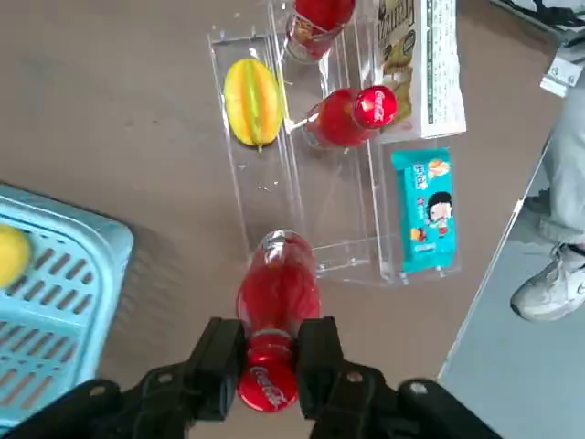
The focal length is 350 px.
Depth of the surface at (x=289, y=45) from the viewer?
14.8 in.

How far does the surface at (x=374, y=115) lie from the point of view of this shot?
9.6 in.

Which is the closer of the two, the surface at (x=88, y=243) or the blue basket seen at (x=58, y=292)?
The surface at (x=88, y=243).

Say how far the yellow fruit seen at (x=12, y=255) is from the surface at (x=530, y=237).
40.1 in.

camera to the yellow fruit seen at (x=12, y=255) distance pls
16.9 in.

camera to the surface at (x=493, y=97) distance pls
20.6 in.

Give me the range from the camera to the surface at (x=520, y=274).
40.8 in.

